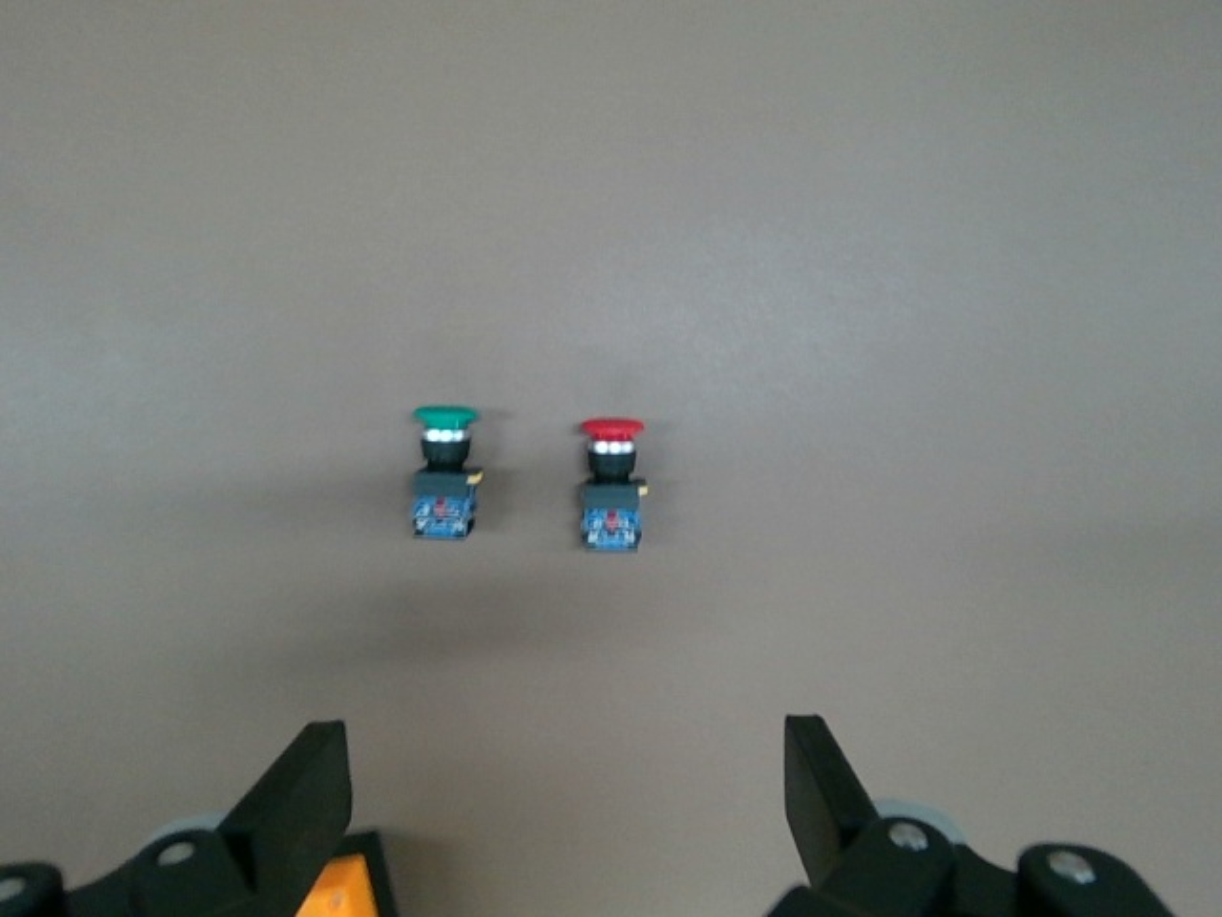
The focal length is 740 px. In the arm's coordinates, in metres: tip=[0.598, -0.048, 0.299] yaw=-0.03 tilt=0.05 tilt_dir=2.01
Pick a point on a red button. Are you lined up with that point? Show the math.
Red button: pixel (611, 490)
Going straight down, the gripper lands at: (603, 529)
Offset right in the image ≈ 0.005 m
Offset up in the image ≈ 0.023 m
Image right, in the arm's axes = (cos(yaw), sin(yaw)) = (cos(-0.03), sin(-0.03)) = (1.000, -0.030)
Image up, in the arm's axes = (-sin(yaw), cos(yaw)) = (0.030, 1.000)
Move = offset right × image right + offset up × image up = 0.005 × (1.000, -0.030) + 0.023 × (0.030, 1.000) = (0.006, 0.023) m
Goal = tip + move = (0.598, -0.048) + (0.006, 0.023) = (0.604, -0.025) m
Distance to move = √(0.006² + 0.023²) = 0.024 m
Lined up (within 0.02 m)? 0.024 ≥ 0.02, so no
